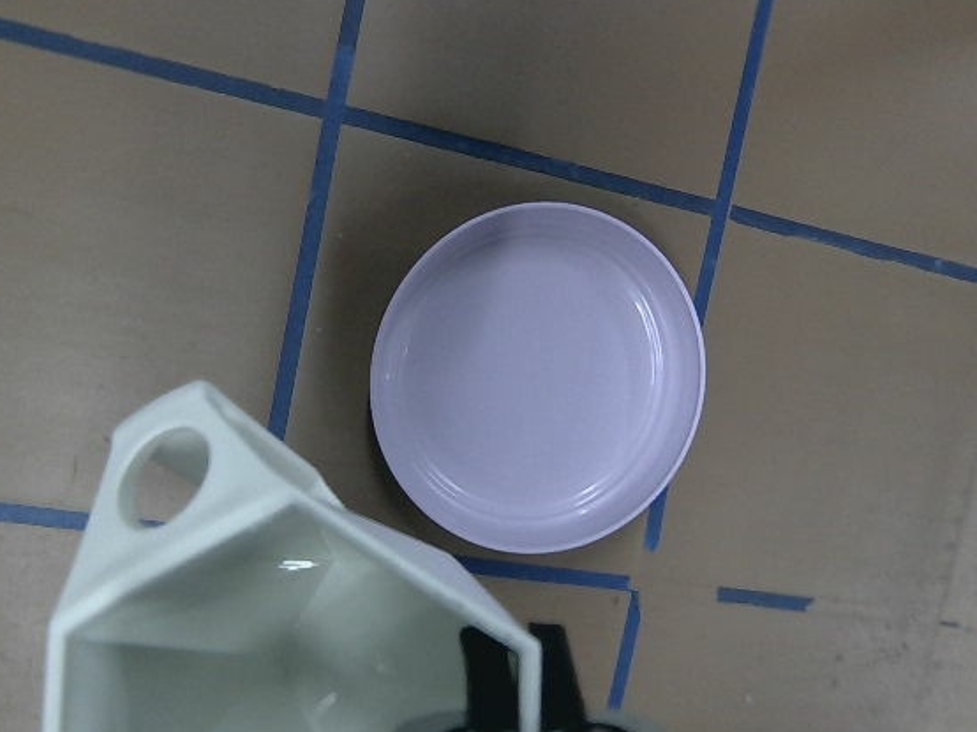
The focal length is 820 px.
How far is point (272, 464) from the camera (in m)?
0.181
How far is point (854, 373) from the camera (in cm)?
53.5
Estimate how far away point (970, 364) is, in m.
0.557
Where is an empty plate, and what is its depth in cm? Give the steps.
Position in the image: (540, 376)
Endpoints: (538, 203), (538, 552)
Size in pixels = 552 - 203 = 349 px
Physical size: about 20.0 cm
Distance = focal length * physical size / size in pixels = 820 * 20.0 / 349 = 47.0 cm
